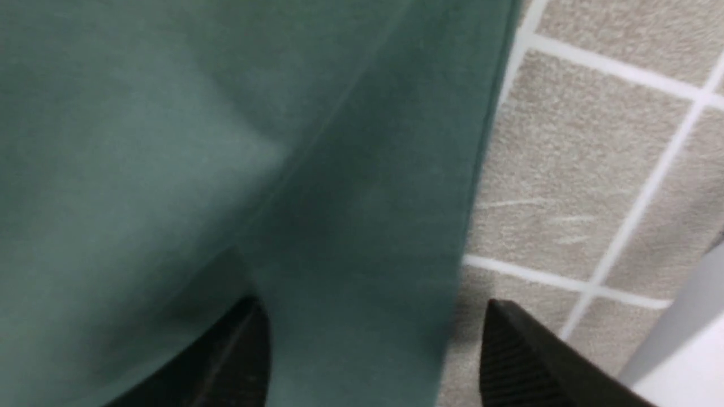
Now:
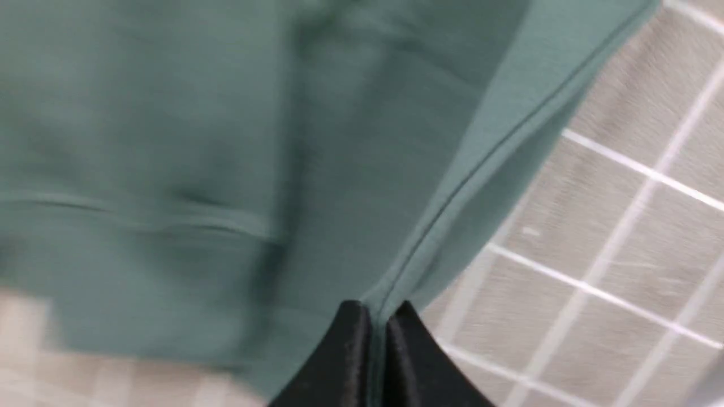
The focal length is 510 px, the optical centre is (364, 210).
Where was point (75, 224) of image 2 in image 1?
out of view
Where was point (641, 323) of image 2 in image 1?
[537, 288]
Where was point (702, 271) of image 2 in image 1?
[624, 195]
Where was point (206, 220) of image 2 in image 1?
out of view
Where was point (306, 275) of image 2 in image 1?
out of view
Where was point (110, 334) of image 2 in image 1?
out of view
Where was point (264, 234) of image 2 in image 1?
out of view
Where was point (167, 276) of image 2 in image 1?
out of view
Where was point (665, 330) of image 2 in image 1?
[576, 292]
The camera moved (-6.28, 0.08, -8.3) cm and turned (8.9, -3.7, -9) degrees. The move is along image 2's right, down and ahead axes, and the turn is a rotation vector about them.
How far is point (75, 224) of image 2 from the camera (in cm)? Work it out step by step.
In image 1: out of view, so can't triangulate
Estimated depth ≈ 18.4 cm
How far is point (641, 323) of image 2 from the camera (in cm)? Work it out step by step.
In image 1: (537, 288)
Lens distortion: small
Without the rotation = (537, 288) rotated by (-8.9, 3.7, 9) degrees = (561, 406)
Disparity in y = 406 - 323 = 83 px
Pixels from centre = 406 - 210 = 196 px
Depth = (focal length * move down - pixels from centre * move ahead) / disparity = (510 * 0.08 - 196 * (-8.3)) / 83 = (40.8 - (-1626.8)) / 83 = 1667.6 / 83 = 20.1 cm
